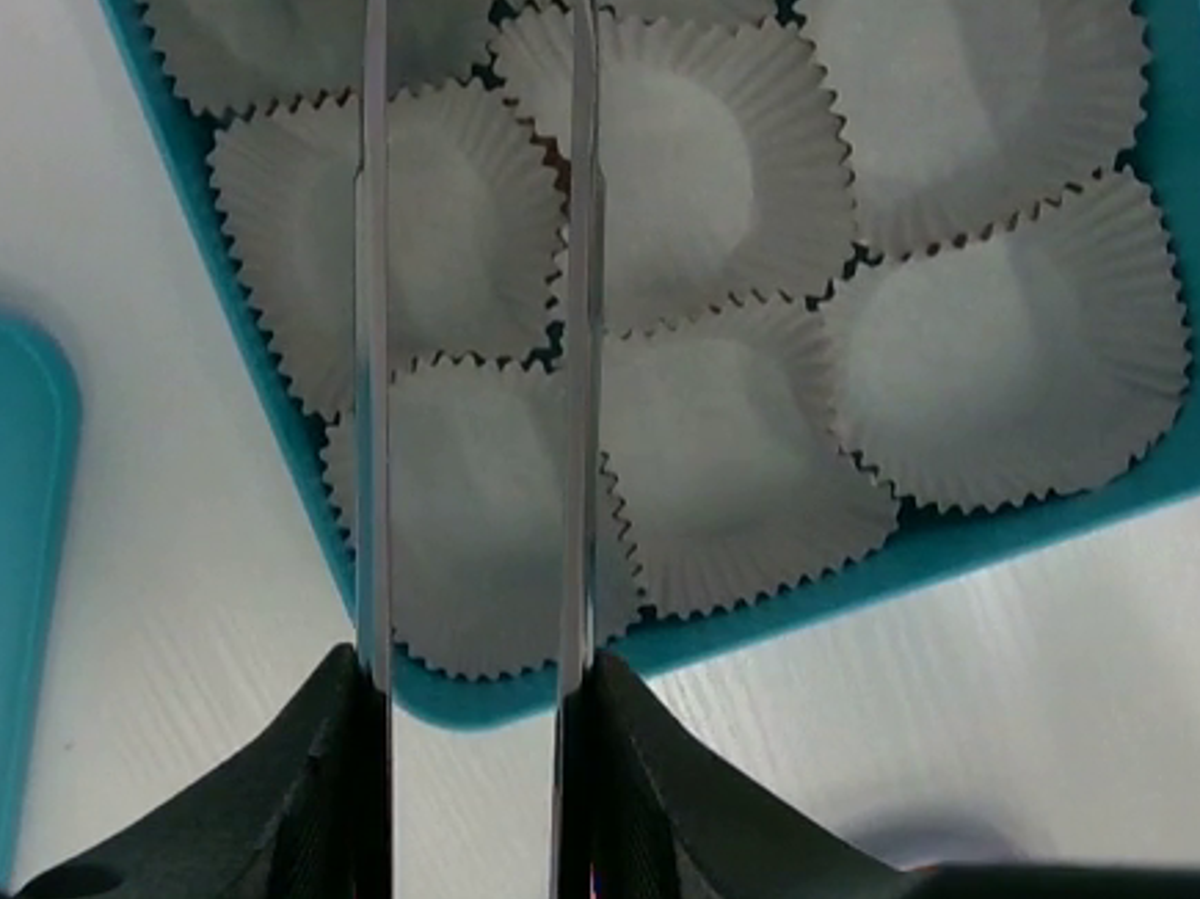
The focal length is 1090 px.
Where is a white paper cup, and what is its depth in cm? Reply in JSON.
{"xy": [1013, 362], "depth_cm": 25.0}
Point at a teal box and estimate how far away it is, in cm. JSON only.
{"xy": [1187, 153], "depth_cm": 20.4}
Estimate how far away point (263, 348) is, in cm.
22.0
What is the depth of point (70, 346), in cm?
26.0
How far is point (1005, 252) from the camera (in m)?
0.245
